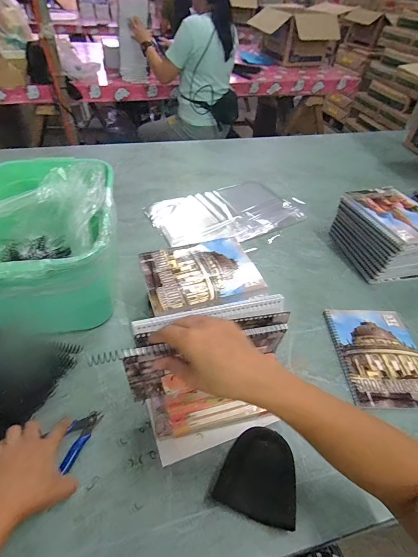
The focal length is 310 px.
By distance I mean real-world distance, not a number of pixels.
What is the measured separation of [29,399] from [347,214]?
755 mm

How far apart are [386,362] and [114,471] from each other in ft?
1.575

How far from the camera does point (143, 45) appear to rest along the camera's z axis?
1785mm

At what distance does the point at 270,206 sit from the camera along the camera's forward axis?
3.012ft

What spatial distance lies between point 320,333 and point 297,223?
0.362m

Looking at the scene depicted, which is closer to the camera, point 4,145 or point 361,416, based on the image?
point 361,416

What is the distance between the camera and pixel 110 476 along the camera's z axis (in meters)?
0.411

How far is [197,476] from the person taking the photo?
1.383ft

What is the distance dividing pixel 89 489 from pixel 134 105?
259.5 centimetres

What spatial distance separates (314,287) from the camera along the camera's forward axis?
687 mm

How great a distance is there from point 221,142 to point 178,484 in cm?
110.7

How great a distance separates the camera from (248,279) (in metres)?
0.540

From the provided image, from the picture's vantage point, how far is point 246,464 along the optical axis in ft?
1.404

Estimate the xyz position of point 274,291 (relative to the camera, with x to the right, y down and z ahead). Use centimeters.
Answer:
(14.0, 2.7, 66.4)

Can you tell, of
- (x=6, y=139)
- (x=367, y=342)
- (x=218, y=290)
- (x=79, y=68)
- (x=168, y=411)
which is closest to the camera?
(x=168, y=411)

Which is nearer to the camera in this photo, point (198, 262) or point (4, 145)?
point (198, 262)

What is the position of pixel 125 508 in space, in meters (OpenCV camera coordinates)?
(-0.106, 0.292, 0.390)

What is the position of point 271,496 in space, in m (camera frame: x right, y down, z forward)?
(0.081, 0.283, 0.403)

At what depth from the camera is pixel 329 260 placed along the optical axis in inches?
29.92

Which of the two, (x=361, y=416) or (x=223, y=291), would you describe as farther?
(x=223, y=291)

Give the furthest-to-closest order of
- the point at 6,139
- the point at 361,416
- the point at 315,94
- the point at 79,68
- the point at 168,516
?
the point at 315,94, the point at 6,139, the point at 79,68, the point at 168,516, the point at 361,416

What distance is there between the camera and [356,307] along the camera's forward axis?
0.656 metres

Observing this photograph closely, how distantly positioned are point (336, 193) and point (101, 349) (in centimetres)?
82.6
